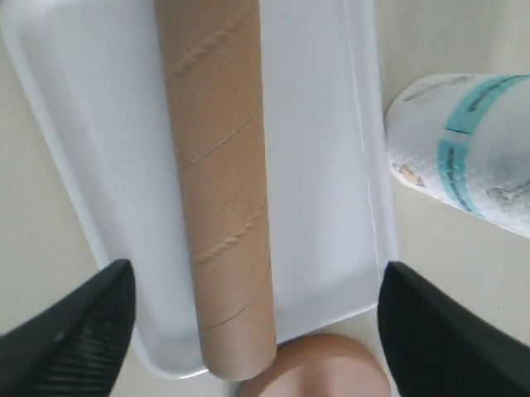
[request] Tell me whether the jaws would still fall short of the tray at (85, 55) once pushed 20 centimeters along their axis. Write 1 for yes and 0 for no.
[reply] 0
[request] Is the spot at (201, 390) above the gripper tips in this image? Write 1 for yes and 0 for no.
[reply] 0
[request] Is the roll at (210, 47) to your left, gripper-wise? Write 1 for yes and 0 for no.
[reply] 1
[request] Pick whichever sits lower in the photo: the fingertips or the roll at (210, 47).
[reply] the fingertips
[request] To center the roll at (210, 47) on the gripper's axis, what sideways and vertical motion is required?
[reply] left 0.022 meters; up 0.064 meters
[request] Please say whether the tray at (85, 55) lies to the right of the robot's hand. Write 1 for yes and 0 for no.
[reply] 0
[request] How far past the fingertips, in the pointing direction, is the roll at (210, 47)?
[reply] approx. 0.092 meters
